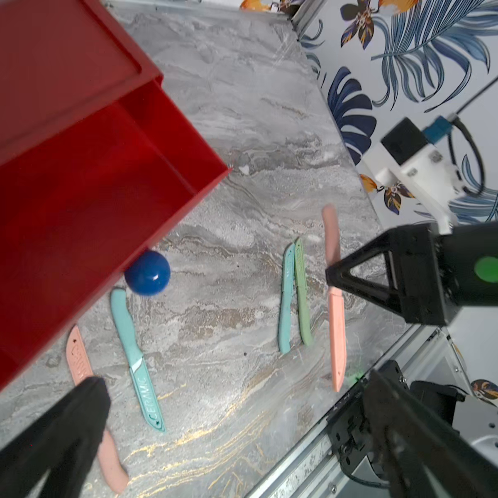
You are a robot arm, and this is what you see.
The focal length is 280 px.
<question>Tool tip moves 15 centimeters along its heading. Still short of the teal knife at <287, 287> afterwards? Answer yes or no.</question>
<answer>yes</answer>
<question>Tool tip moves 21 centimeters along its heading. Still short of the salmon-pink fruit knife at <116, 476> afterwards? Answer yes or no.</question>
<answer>no</answer>
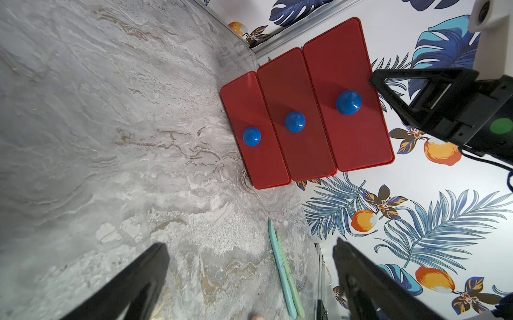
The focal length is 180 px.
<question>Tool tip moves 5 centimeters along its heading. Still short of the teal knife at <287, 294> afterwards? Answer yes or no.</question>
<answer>yes</answer>
